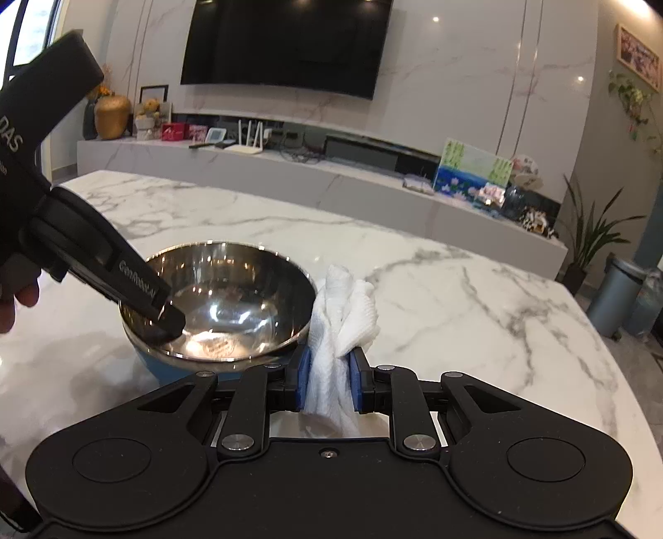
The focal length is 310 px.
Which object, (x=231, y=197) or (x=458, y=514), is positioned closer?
(x=458, y=514)

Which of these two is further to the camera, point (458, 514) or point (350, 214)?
point (350, 214)

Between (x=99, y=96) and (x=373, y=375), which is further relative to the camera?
(x=99, y=96)

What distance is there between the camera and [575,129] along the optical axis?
1.151 metres

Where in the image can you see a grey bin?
[613,294]

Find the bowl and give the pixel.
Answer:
(232, 298)

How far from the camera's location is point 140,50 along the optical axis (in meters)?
1.456

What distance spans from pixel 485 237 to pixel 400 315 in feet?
4.084

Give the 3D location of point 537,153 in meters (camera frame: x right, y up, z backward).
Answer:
(1.112, 0.676, -1.291)

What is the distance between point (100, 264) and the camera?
11.4cm

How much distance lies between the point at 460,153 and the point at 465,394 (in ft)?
5.308

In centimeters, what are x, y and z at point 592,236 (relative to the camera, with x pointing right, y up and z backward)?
(138.1, 22.7, -118.6)

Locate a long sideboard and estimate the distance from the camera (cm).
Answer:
[290,174], 144.0 cm

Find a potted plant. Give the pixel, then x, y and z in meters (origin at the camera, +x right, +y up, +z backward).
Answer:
(589,236), at (1.384, 0.230, -1.216)

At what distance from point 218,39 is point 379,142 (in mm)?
1139

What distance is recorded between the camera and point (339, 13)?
1.129 m

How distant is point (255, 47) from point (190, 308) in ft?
5.631

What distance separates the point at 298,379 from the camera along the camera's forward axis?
96 mm

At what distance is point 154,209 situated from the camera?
449 millimetres

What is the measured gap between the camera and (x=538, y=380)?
0.257 meters

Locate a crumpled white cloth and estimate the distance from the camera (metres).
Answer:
[343, 327], 0.133 metres

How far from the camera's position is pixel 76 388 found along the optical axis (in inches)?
6.19
